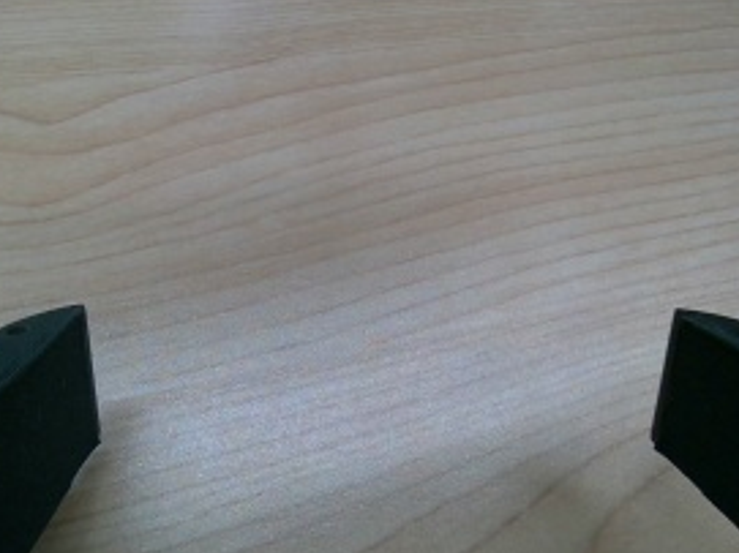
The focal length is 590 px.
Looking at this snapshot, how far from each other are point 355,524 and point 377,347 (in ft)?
0.109

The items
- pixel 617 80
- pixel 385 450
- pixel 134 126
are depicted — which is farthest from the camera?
pixel 617 80

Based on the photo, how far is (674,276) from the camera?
13.7 centimetres

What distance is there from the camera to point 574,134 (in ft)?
0.518

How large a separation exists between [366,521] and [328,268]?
0.051 meters

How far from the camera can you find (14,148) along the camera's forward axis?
0.419 ft

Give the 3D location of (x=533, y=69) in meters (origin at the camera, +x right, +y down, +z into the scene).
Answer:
(0.045, -0.058, 0.170)

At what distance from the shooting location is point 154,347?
108 mm

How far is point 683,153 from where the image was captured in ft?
0.525

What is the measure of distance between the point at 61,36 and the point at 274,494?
130 mm

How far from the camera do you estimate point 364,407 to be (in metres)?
0.108

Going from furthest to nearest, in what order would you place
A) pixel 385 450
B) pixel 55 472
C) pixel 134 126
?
pixel 134 126
pixel 385 450
pixel 55 472

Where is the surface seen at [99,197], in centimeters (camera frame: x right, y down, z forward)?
(-5.9, -1.7, 12.4)

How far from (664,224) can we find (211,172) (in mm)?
106

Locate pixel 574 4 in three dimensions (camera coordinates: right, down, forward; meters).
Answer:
(0.063, -0.085, 0.191)

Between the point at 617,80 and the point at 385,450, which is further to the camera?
the point at 617,80

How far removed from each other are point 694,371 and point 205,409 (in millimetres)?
77

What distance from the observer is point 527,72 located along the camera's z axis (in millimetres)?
169

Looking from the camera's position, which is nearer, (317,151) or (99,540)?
(99,540)

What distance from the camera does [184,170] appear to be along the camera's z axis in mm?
132

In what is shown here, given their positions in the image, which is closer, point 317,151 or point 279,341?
point 279,341

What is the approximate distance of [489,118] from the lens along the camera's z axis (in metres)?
0.156

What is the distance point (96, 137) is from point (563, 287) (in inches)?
4.33
